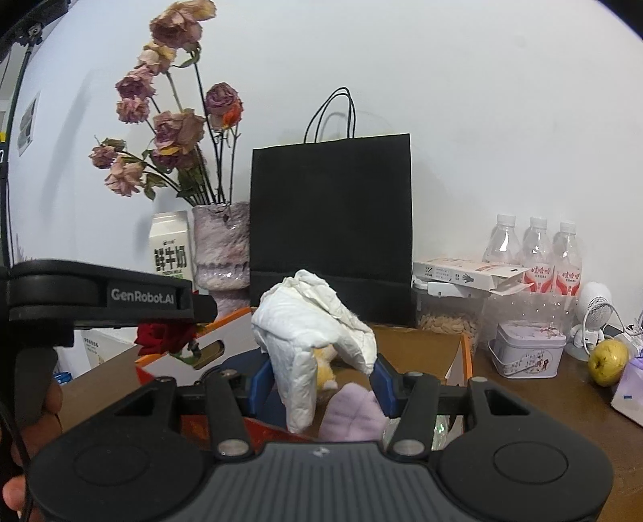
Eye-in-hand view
What's farther from the viewpoint: the tin @ (527, 353) or the rose @ (165, 337)?
(a) the rose
(b) the tin
-> b
How distant is the crumpled white cloth @ (314, 329) from the spot at (419, 276)?
(a) 20.1 cm
(b) 32.7 cm
-> b
What's the depth of the spot at (281, 231) in this frame?
(a) 44.4 cm
(b) 199.7 cm
(c) 94.1 cm
-> a
Camera-to-crumpled white cloth @ (314, 329) range?
(a) 4.1 cm
(b) 7.0 cm
(c) 11.8 cm
-> c
